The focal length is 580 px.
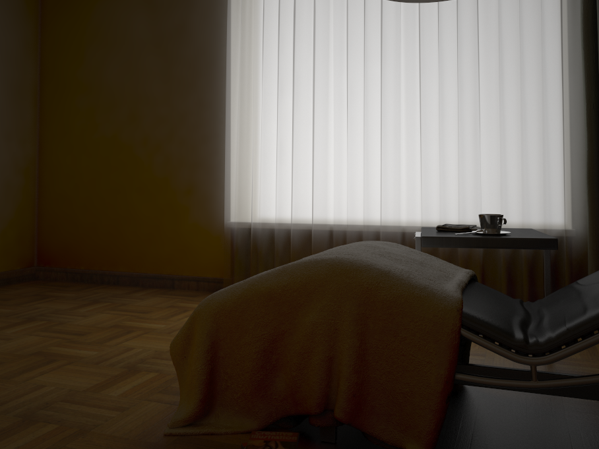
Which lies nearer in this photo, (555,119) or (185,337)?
(185,337)

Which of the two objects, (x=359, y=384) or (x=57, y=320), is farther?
(x=57, y=320)

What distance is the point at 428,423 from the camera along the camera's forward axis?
1552 millimetres

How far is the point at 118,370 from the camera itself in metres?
2.33

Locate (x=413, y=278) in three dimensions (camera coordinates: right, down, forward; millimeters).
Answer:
(317, 149, 1653)

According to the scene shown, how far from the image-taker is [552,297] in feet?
6.38

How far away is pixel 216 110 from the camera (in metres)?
3.92

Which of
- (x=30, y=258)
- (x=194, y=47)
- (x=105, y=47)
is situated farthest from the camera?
(x=30, y=258)

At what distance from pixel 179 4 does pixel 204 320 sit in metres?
2.90

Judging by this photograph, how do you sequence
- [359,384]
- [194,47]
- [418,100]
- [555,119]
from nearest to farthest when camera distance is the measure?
[359,384]
[555,119]
[418,100]
[194,47]

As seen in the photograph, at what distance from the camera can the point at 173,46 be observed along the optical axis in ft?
13.2

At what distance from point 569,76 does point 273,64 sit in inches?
68.6

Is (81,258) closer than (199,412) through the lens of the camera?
No

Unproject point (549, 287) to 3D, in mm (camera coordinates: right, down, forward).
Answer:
(1037, 259, 2476)

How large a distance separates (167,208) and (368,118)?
1.58 m

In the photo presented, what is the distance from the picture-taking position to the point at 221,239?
156 inches

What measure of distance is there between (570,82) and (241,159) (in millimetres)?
1986

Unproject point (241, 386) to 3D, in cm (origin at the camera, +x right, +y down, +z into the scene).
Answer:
(-17, 47, 178)

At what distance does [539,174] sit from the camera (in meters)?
3.18

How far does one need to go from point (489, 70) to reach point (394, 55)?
1.80 feet

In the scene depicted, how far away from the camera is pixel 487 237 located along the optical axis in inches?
89.1

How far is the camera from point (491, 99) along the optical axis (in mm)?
3238

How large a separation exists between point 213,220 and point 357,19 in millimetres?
1631
